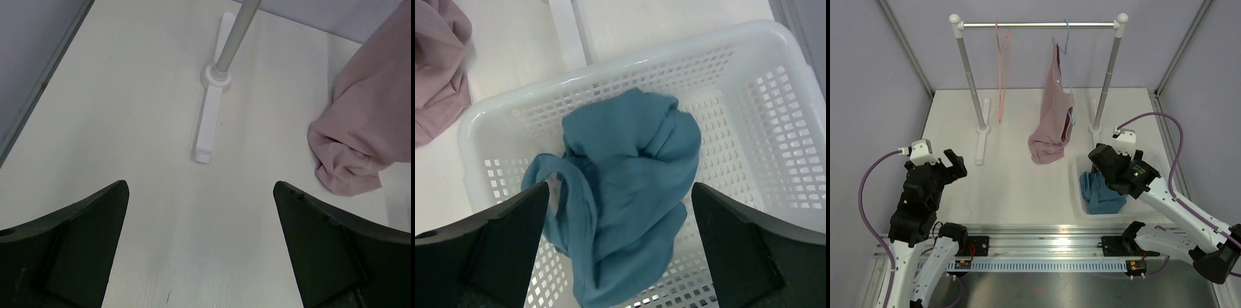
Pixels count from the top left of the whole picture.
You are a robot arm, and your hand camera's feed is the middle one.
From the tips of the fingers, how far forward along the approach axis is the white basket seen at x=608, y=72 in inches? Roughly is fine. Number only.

5

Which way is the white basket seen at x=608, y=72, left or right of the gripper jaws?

left

